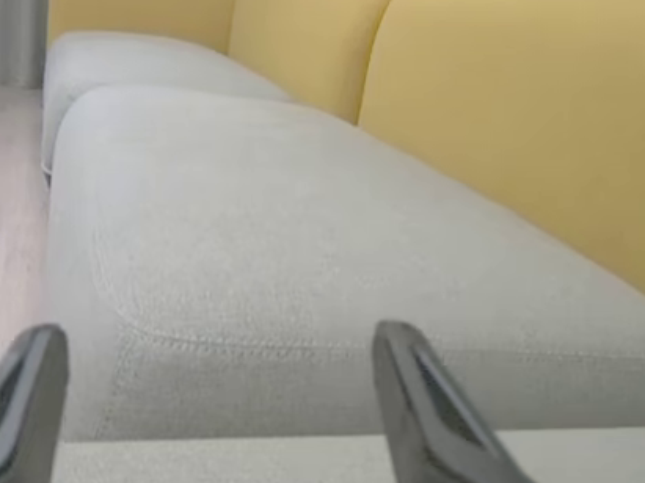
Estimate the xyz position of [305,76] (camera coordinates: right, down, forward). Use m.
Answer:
(-0.046, -0.394, 1.870)

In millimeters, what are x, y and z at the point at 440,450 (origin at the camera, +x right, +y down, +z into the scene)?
(12, 22, 80)

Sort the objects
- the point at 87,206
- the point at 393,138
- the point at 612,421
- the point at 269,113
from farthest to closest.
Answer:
the point at 393,138, the point at 269,113, the point at 87,206, the point at 612,421

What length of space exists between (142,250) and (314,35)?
1312mm

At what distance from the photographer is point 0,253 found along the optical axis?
1.46 metres

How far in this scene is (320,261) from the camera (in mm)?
643

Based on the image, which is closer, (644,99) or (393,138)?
(644,99)

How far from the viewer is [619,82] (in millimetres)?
932

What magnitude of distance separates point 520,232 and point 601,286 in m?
0.14

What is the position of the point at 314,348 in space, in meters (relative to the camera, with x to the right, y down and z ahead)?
(-0.006, 0.078, 0.555)

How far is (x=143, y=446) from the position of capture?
13.41 inches

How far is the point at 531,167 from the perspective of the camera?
3.465 ft

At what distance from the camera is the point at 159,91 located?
4.532 feet

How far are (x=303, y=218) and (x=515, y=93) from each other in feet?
1.68

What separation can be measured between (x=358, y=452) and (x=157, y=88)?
1182 millimetres

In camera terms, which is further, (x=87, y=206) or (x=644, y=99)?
(x=644, y=99)

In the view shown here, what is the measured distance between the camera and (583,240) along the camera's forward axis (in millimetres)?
943

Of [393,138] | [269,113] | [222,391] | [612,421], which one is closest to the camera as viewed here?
[222,391]

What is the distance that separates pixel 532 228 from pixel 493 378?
36.8 cm

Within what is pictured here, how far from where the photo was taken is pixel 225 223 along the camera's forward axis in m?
0.69

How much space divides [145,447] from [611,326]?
45.9cm

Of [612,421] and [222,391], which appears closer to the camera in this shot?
[222,391]

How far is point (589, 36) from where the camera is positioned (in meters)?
0.99
